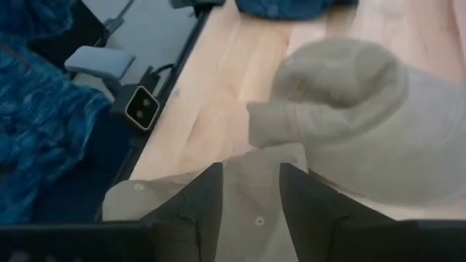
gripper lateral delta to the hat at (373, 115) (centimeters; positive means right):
10.0
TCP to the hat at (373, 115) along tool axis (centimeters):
8.1
